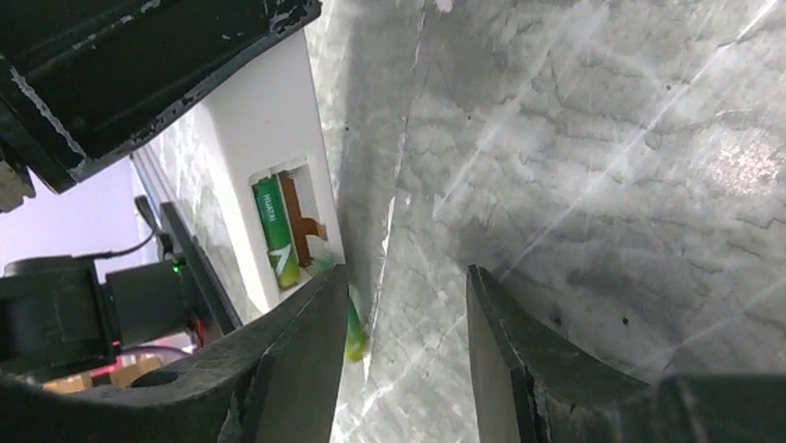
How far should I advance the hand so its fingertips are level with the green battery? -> 0.039 m.
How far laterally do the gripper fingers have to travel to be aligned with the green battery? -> Left by 0.048 m.
